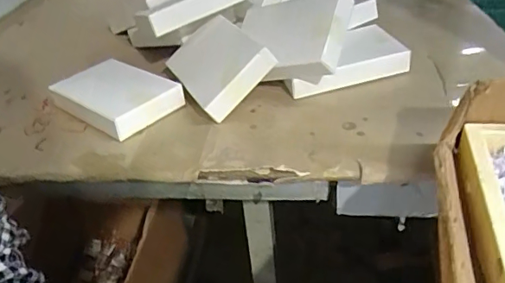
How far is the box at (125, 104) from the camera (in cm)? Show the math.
Edge pixels: (48, 86), (185, 103)
Real span ≈ 12.5 cm
Span in the image = √((185 − 48)² + (103 − 86)²) = 138 px
Focal length ≈ 490 px
Depth = focal length × real span ÷ span in the image = 490 × 12.5 ÷ 138 = 44.4 cm
